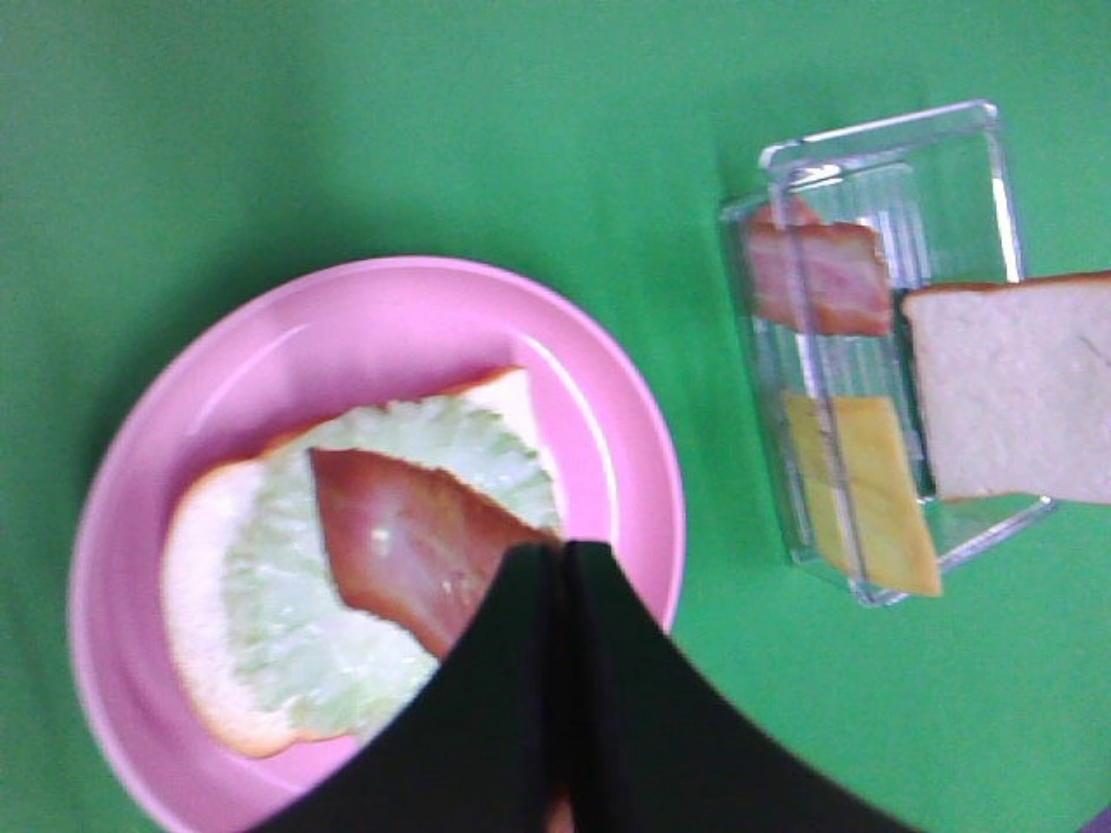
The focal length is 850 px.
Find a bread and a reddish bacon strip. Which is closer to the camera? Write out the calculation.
Bread: at (1012, 356), depth ≈ 39.3 cm
Reddish bacon strip: at (842, 264), depth ≈ 31.9 cm
Comparison: 31.9 < 39.3
Answer: reddish bacon strip
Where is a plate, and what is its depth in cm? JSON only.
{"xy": [387, 328], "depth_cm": 30.7}
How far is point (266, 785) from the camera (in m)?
0.286
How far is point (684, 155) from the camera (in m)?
0.374
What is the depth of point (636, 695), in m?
0.080
